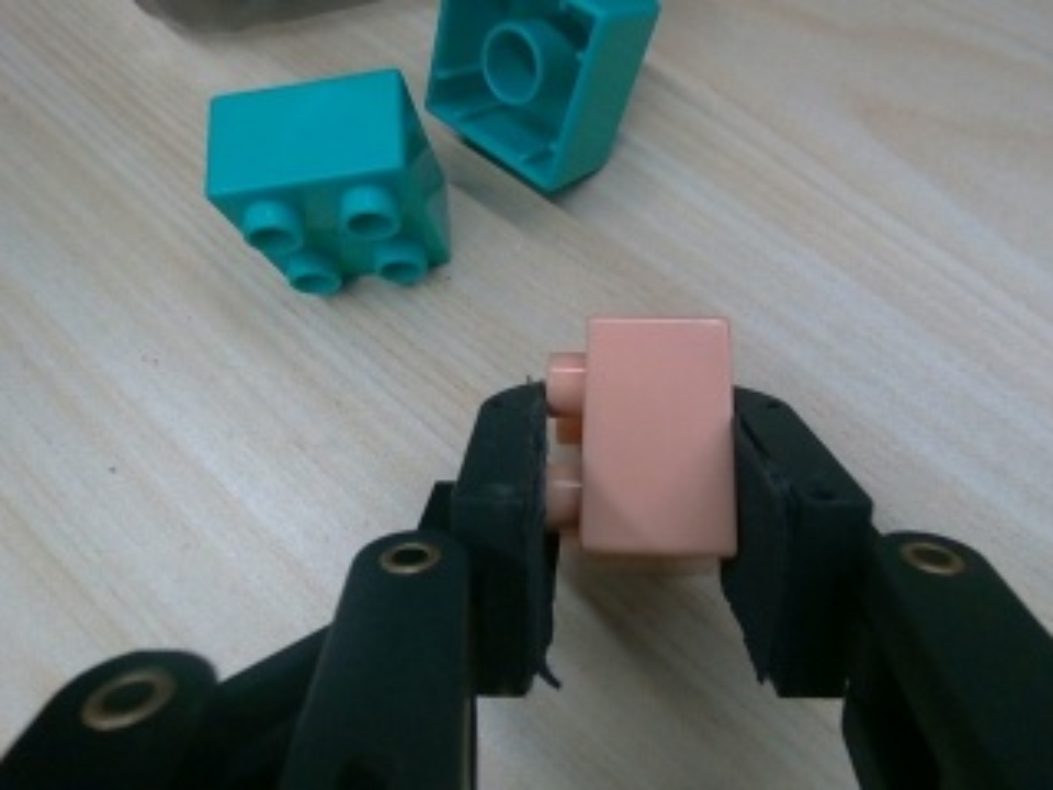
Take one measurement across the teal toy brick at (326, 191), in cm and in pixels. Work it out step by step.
Actual size ≈ 3.5 cm
Edge pixels: (310, 84), (341, 286)
Size in pixels = √((341 - 310)² + (286 - 84)²) = 204 px
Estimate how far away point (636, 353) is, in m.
0.094
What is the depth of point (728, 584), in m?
0.089
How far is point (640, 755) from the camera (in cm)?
10.9
